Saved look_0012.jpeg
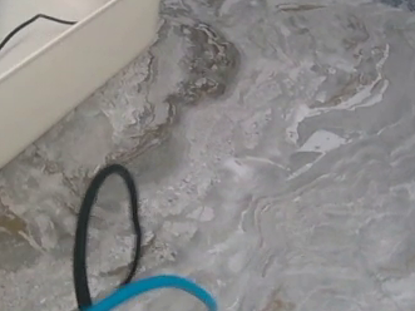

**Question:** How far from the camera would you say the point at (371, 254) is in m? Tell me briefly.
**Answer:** About 0.296 m.

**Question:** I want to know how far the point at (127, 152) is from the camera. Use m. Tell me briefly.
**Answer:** Somewhere near 0.333 m.

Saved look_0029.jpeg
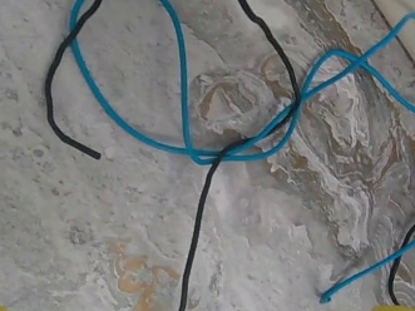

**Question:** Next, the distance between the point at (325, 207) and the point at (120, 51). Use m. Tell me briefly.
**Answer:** Around 0.100 m, point to point.

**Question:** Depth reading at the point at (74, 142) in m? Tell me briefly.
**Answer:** About 0.132 m.

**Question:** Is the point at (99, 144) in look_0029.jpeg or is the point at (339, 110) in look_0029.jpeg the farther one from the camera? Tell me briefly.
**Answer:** The point at (339, 110) in look_0029.jpeg is further.

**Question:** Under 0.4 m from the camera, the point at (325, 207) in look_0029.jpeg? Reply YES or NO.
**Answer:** YES

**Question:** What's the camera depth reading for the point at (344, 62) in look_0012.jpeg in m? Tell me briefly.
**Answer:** Roughly 0.429 m from the viewpoint.

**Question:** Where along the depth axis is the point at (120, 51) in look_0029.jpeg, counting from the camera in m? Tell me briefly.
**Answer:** 0.144 m.

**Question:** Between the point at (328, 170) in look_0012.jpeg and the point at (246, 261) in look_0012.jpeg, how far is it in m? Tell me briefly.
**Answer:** I get 0.096 m.

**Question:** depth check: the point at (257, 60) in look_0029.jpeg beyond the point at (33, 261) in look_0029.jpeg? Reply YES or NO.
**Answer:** YES

